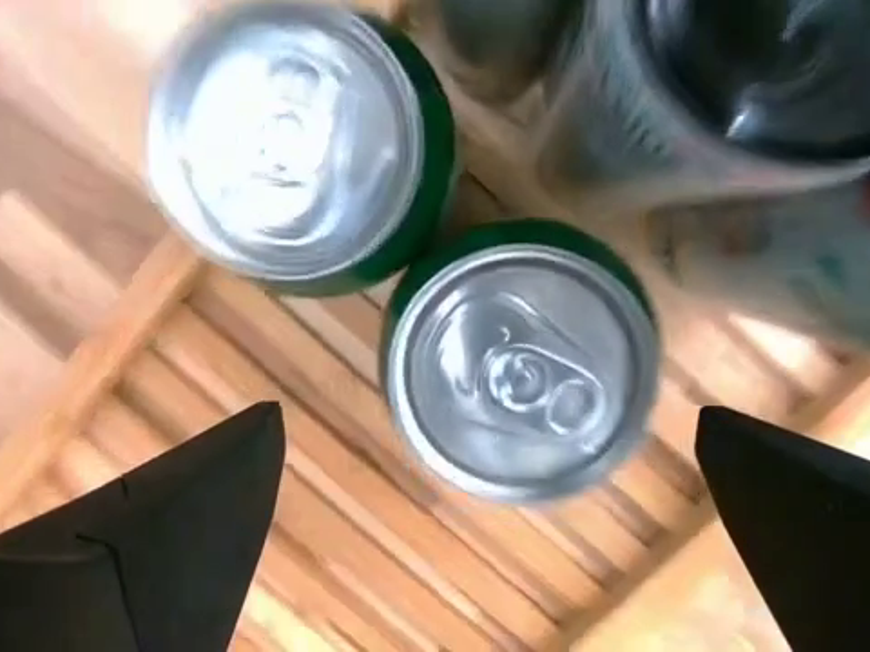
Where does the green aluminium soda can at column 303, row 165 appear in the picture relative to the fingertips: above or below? above
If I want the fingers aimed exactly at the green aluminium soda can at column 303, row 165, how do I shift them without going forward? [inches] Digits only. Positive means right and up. [-1.5, 1.8]
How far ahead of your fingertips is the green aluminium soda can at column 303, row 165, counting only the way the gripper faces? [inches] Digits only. 0.8
